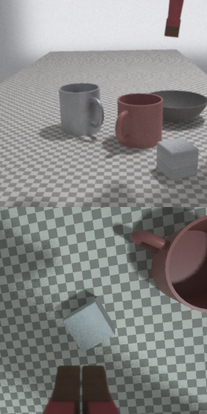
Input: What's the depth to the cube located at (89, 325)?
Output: The cube located at (89, 325) sits about 0.271 m away.
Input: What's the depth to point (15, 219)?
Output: Point (15, 219) sits about 0.297 m away.
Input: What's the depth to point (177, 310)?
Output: Point (177, 310) sits about 0.310 m away.
